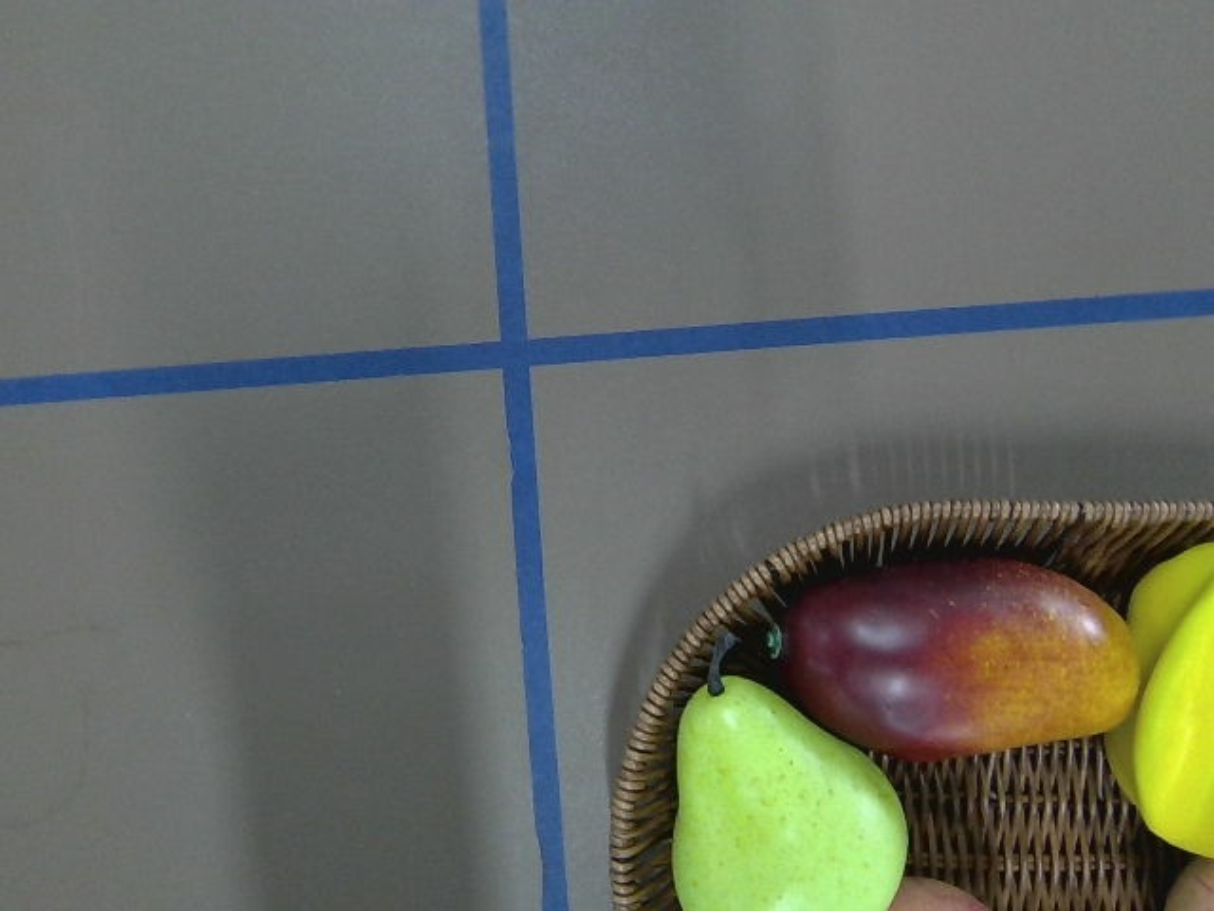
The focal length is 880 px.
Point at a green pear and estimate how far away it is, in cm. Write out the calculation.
Position in the image: (778, 805)
Edge pixels: (676, 769), (879, 769)
Size in pixels = 879 - 676 = 203 px
True size ~ 6.4 cm
Depth = focal length * true size / size in pixels = 880 * 6.4 / 203 = 27.7 cm
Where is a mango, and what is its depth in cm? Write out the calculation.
Position in the image: (956, 653)
Edge pixels: (789, 679), (1129, 634)
Size in pixels = sqrt((1129 - 789)**2 + (679 - 634)**2) = 343 px
True size ~ 10.9 cm
Depth = focal length * true size / size in pixels = 880 * 10.9 / 343 = 28.0 cm
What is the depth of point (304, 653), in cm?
33.1
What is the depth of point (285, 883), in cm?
33.3
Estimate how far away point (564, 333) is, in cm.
32.8
